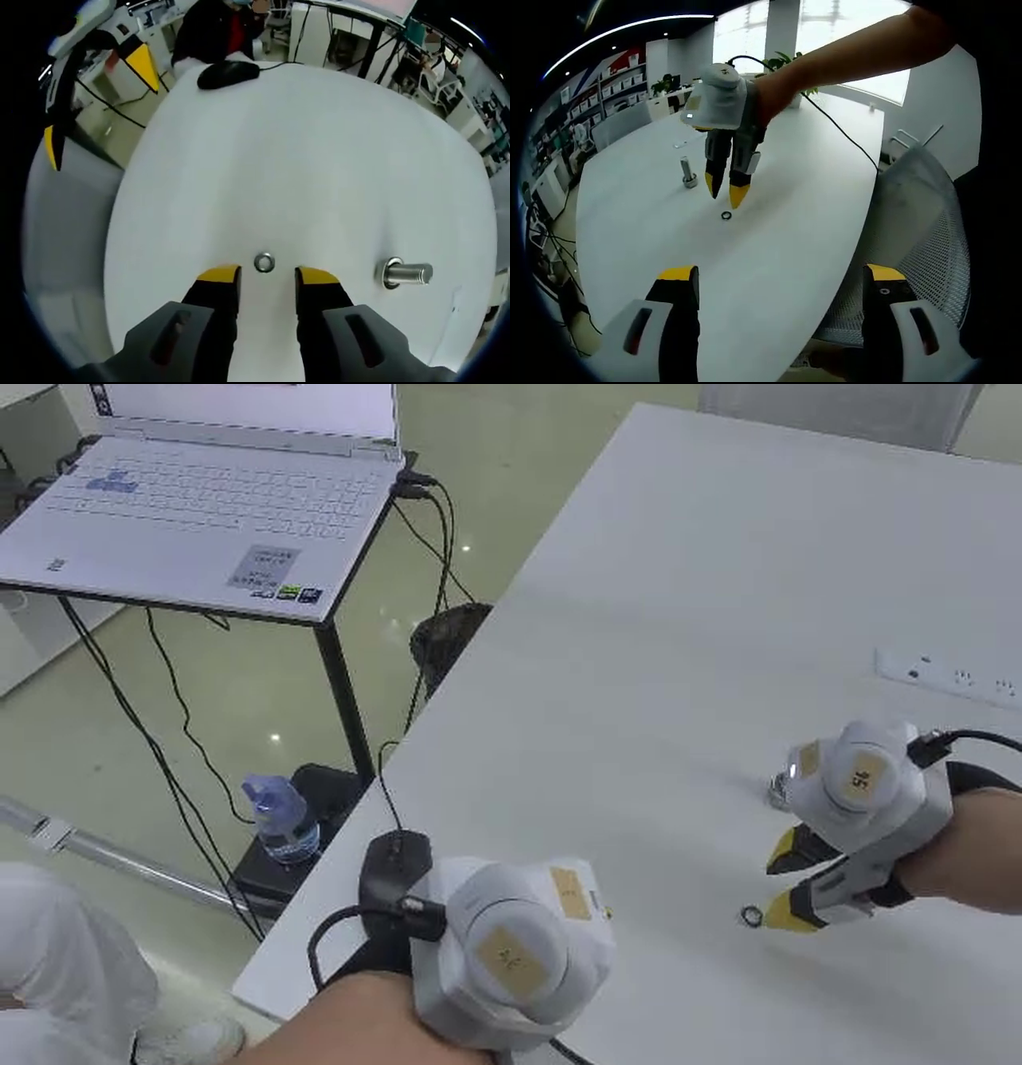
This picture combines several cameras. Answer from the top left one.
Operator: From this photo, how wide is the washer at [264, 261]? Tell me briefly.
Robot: Close to 1.9cm.
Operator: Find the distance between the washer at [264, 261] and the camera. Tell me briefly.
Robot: 14.6cm, roughly.
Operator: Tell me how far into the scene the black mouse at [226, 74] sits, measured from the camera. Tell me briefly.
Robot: It's about 21.6cm away.
